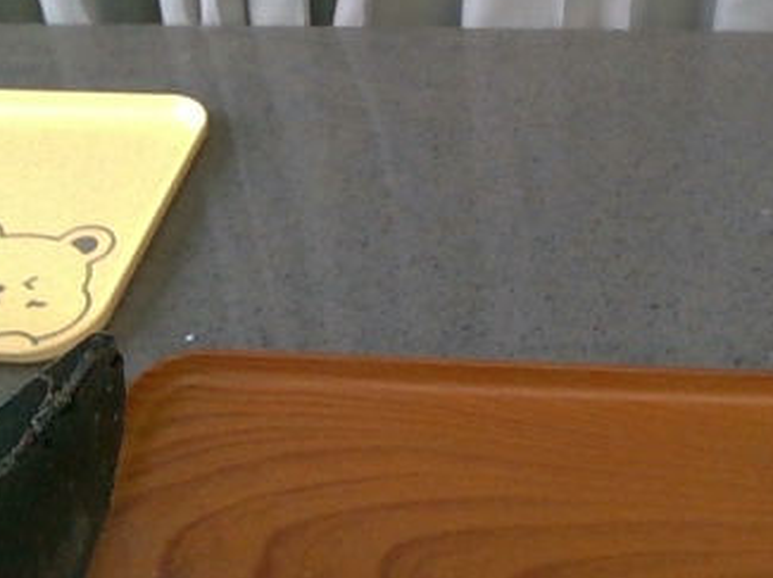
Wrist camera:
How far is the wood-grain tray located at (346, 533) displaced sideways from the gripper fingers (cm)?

Something like 4.2 cm left.

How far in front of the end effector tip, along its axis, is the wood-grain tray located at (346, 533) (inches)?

About 6.1 in along the axis.

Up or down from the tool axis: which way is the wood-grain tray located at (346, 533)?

You'd move down.

